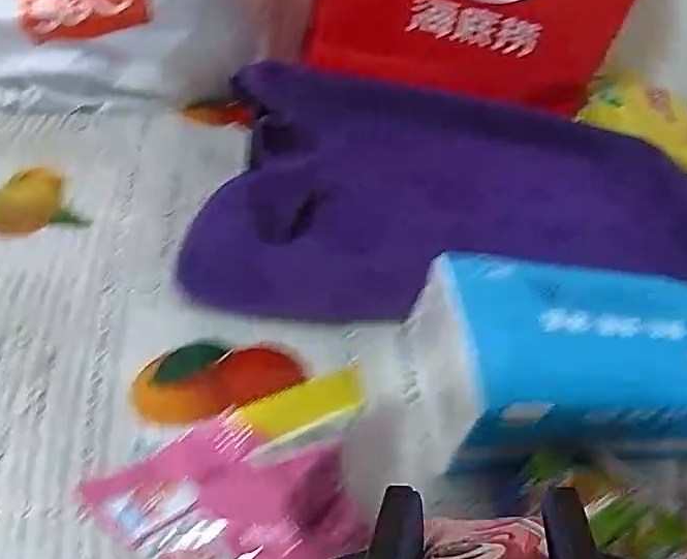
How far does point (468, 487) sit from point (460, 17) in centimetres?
33.3

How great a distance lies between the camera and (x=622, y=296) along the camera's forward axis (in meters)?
0.28

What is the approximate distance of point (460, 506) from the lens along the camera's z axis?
25.3 cm

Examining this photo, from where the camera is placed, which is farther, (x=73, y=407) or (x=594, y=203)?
(x=594, y=203)

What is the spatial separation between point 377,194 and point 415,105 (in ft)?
0.32

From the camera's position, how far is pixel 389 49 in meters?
0.45

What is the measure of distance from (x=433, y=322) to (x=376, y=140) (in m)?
0.20

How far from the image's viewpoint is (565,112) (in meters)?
0.49

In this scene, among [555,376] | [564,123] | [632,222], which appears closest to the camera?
[555,376]

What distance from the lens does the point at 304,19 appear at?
0.52 meters

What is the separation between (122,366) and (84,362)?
0.062 ft

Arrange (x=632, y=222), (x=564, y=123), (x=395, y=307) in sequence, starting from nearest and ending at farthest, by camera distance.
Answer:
(x=395, y=307) → (x=632, y=222) → (x=564, y=123)

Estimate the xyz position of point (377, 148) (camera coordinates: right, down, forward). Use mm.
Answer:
(22, -92, 439)

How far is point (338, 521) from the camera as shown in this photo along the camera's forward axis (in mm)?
189

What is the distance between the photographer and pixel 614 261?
0.40 m

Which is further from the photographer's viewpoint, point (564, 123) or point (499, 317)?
point (564, 123)

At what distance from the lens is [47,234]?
1.078 feet

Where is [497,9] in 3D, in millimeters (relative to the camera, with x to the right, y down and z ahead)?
(104, -200, 427)

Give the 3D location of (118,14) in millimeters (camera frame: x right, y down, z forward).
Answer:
(-151, -169, 367)

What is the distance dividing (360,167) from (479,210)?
0.08 metres

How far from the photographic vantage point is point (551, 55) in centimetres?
45.0

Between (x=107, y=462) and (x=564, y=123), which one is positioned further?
(x=564, y=123)

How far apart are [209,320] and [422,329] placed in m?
0.10
